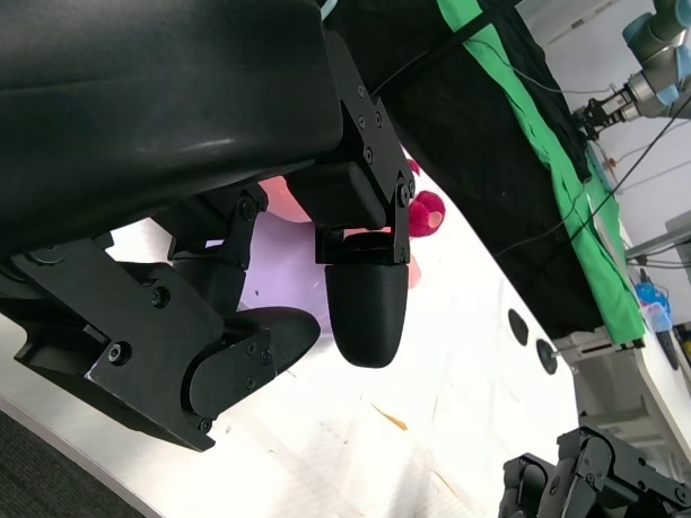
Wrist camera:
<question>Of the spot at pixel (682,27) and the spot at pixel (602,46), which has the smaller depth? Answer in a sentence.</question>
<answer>The spot at pixel (682,27) is in front.</answer>
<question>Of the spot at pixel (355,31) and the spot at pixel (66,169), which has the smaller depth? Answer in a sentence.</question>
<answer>The spot at pixel (66,169) is in front.</answer>
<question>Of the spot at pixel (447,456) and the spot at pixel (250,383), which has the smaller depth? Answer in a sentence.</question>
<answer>The spot at pixel (250,383) is in front.</answer>
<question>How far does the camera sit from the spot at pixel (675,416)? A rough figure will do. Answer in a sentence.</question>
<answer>I'd estimate 1.29 metres.</answer>
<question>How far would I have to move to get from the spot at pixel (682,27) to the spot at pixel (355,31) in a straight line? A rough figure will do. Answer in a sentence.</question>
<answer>My estimate is 0.91 metres.</answer>
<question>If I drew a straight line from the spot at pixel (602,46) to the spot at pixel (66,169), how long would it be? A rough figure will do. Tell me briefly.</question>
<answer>Looks like 2.67 metres.</answer>
